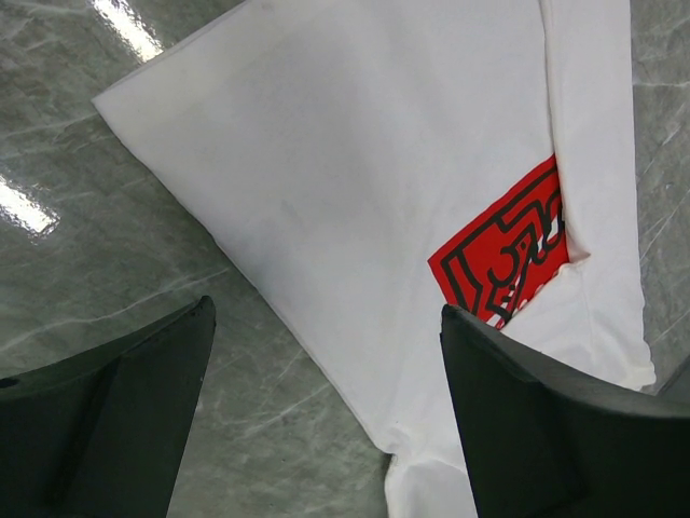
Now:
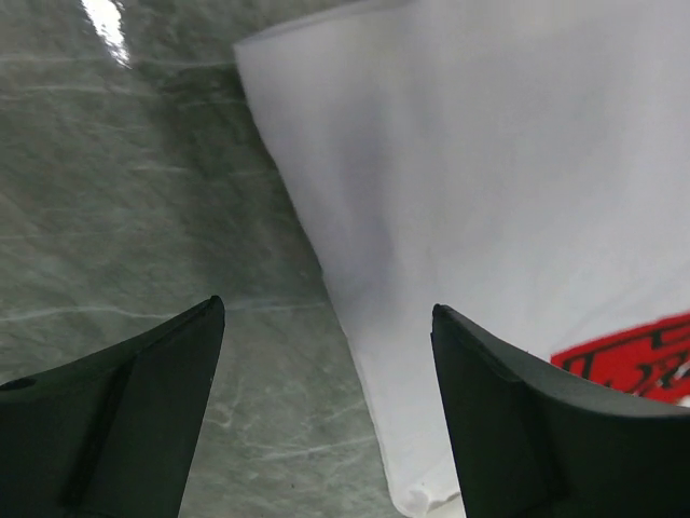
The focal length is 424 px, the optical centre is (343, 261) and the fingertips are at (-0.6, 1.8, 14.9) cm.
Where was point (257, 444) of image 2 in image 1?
[232, 421]
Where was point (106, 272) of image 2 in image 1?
[57, 289]
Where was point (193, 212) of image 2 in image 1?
[106, 222]
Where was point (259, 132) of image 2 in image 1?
[130, 151]
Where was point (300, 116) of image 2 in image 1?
[152, 132]
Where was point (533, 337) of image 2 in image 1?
[402, 248]
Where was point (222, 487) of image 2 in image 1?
[222, 480]
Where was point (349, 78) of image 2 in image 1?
[174, 98]
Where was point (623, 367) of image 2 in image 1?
[492, 255]
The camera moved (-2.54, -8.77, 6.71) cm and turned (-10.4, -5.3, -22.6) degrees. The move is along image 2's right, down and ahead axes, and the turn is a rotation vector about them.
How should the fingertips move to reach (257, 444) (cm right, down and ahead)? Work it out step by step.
Match in image 1: (232, 421)
Lens distortion: small
Corrected for the turn = (232, 421) rotated by (10.4, 5.3, 22.6) degrees = (241, 294)
Parallax in y = 294 - 444 = -150 px
Pixels from centre = 294 - 261 = 33 px
Depth = (focal length * move down - pixels from centre * move ahead) / parallax = (424 * (-8.77) - 33 * 6.71) / (-150) = (-3718.48 - 221.43) / (-150) = -3939.91 / (-150) = 26.3 cm
Right of the camera = (x - centre x) * depth / focal length = (257 - 343) * 26.3 / 424 = -5.3 cm
Down from the camera = (y - centre y) * depth / focal length = (444 - 261) * 26.3 / 424 = 11.4 cm
From the fingertips = (right, down, depth) - fingertips = (-5.3, 11.4, 26.3) - (-0.6, 1.8, 14.9) = (-4.7, 9.6, 11.4) cm
Would the fingertips close on that exact spot? no
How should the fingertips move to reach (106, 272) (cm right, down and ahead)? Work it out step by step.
Match in image 1: (57, 289)
Lens distortion: small
Corrected for the turn = (57, 289) rotated by (10.4, 5.3, 22.6) degrees = (129, 112)
Parallax in y = 112 - 272 = -160 px
Pixels from centre = 112 - 261 = -149 px
Depth = (focal length * move down - pixels from centre * move ahead) / parallax = (424 * (-8.77) - (-149) * 6.71) / (-160) = (-3718.48 - (-999.79)) / (-160) = -2718.69 / (-160) = 17.0 cm
Right of the camera = (x - centre x) * depth / focal length = (106 - 343) * 17.0 / 424 = -9.5 cm
Down from the camera = (y - centre y) * depth / focal length = (272 - 261) * 17.0 / 424 = 0.4 cm
From the fingertips = (right, down, depth) - fingertips = (-9.5, 0.4, 17.0) - (-0.6, 1.8, 14.9) = (-8.9, -1.4, 2.1) cm
Would the fingertips close on that exact spot? no
